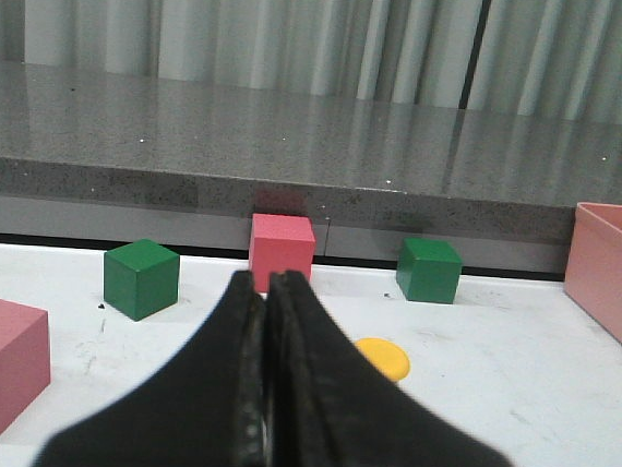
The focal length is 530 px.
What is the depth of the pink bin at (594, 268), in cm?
55.8
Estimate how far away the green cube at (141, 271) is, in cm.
48.3
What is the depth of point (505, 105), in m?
1.220
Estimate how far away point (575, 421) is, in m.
0.399
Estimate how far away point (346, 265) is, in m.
0.605
